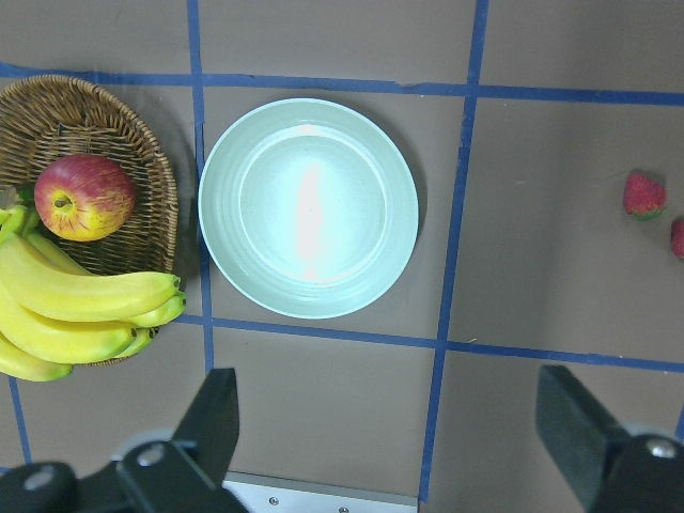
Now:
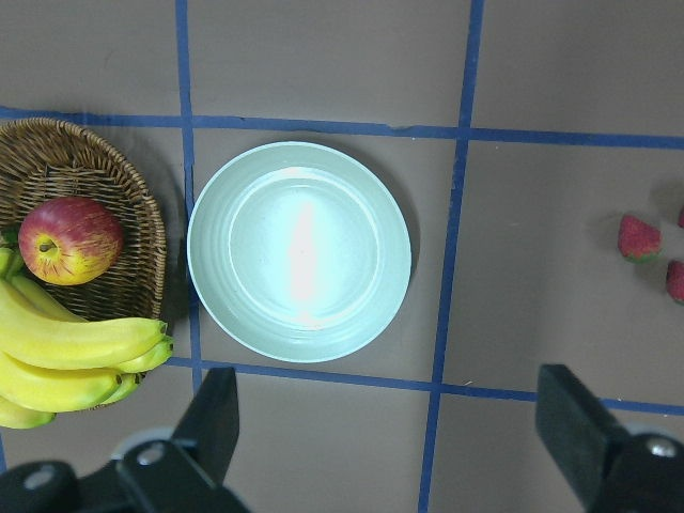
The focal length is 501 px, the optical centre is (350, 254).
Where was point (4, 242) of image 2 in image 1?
[20, 199]
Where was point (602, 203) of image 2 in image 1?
[608, 161]
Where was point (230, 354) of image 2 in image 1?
[240, 311]
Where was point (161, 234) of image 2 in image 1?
[173, 191]
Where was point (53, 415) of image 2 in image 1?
[71, 367]
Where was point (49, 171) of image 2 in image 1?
[62, 130]
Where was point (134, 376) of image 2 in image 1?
[148, 331]
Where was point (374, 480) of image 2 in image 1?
[380, 434]
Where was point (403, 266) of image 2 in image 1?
[410, 224]
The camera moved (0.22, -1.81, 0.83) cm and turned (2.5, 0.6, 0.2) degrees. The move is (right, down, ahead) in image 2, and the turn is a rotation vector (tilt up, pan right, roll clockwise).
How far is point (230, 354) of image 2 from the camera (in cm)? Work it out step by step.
Match in image 1: (240, 311)
Lens distortion: small
Without the rotation = (240, 311) rotated by (-2.5, -0.6, -0.2) degrees = (234, 334)
Shift in y = 334 - 354 = -20 px
Pixels from centre = 334 - 254 = 80 px
Depth = (focal length × move down - pixels from centre × move ahead) / shift = (501 × (-1.81) - 80 × 0.83) / (-20) = (-906.81 - 66.4) / (-20) = -973.21 / (-20) = 48.7 cm
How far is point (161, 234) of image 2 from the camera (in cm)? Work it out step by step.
Match in image 1: (173, 191)
Lens distortion: small
Without the rotation = (173, 191) rotated by (-2.5, -0.6, -0.2) degrees = (168, 214)
Shift in y = 214 - 234 = -20 px
Pixels from centre = 214 - 254 = -40 px
Depth = (focal length × move down - pixels from centre × move ahead) / shift = (501 × (-1.81) - (-40) × 0.83) / (-20) = (-906.81 - (-33.2)) / (-20) = -873.61 / (-20) = 43.7 cm
